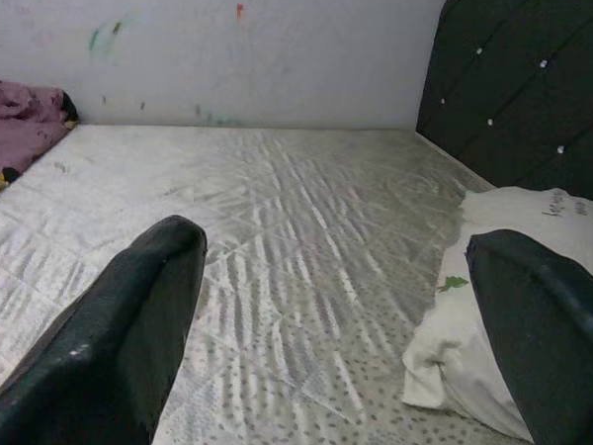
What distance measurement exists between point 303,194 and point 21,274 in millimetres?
598

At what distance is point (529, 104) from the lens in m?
1.01

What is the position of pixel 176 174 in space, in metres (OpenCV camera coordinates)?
(-0.310, -0.123, 1.043)

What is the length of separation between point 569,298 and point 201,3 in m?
1.41

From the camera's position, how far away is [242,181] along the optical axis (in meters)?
1.04

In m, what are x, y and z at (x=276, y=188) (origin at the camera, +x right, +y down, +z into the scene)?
(-0.052, -0.085, 1.019)

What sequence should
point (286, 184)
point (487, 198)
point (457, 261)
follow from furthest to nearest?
point (286, 184) > point (487, 198) > point (457, 261)

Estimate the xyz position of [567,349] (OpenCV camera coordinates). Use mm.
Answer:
(46, 21, 67)

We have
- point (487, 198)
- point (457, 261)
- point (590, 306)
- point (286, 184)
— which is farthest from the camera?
point (286, 184)

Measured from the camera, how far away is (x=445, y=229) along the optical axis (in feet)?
2.99

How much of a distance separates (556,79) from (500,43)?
0.770ft

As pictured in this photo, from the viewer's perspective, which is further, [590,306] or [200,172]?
[200,172]

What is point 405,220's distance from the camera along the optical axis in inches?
36.67

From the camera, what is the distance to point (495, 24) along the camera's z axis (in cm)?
111.3

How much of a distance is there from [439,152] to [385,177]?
330 mm

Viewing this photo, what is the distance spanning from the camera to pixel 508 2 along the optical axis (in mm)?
1069

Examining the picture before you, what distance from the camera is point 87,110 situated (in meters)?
1.33

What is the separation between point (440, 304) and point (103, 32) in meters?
1.26

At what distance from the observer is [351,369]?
0.55m

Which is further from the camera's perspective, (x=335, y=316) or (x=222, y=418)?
(x=335, y=316)

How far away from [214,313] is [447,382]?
0.34m

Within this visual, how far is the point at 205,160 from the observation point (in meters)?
1.14

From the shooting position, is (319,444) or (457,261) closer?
(319,444)
